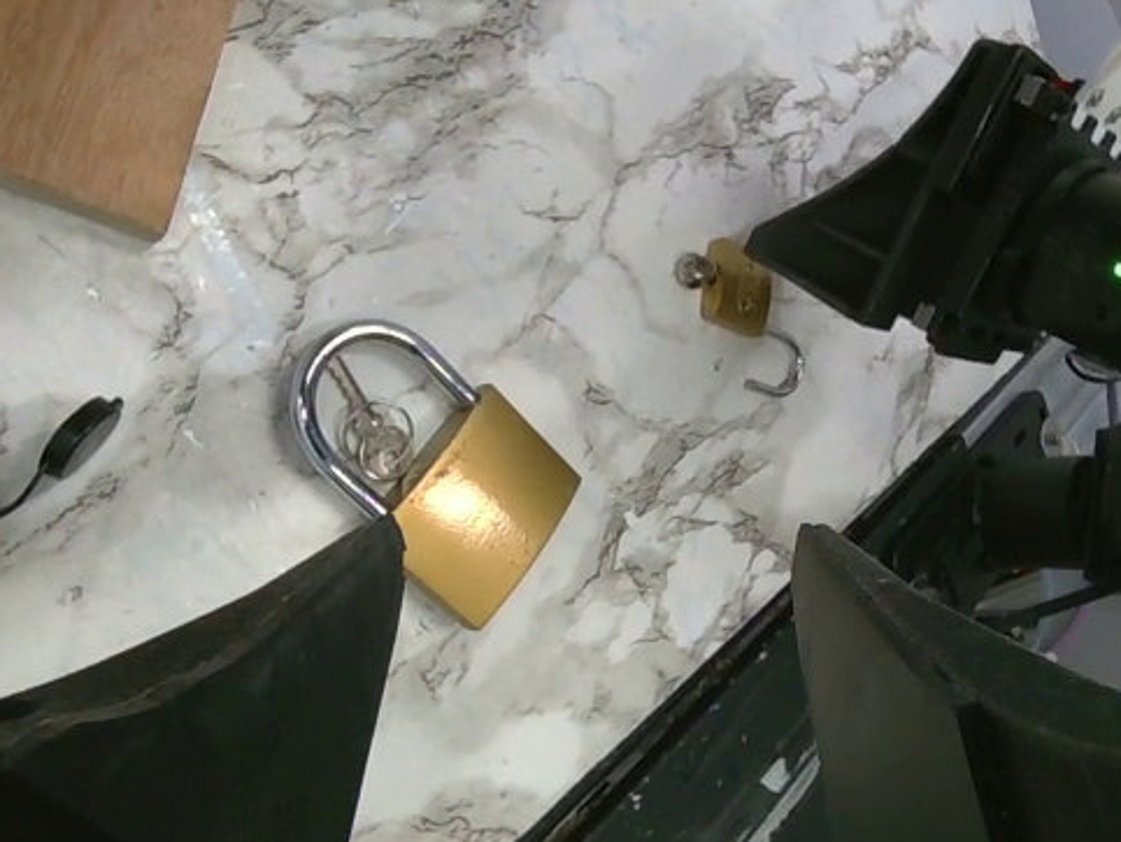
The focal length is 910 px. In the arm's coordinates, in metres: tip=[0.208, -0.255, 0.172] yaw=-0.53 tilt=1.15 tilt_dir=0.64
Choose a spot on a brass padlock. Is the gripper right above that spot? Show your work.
Brass padlock: at (487, 489)
Going straight down, the gripper lands at: (262, 548)
Offset right in the image ≈ 0.066 m
Offset up in the image ≈ 0.019 m
Image right, in the arm's axes = (cos(yaw), sin(yaw)) = (cos(-0.53), sin(-0.53)) = (0.863, -0.506)
Image up, in the arm's axes = (-sin(yaw), cos(yaw)) = (0.506, 0.863)
Move = offset right * image right + offset up * image up = 0.066 * (0.863, -0.506) + 0.019 * (0.506, 0.863) = (0.067, -0.017) m
New position = tip + move = (0.208, -0.255) + (0.067, -0.017) = (0.275, -0.272) m
Distance to move = sqrt(0.067^2 + (-0.017)^2) = 0.069 m
Lined up (within 0.02 m)? 0.069 >= 0.02, so no
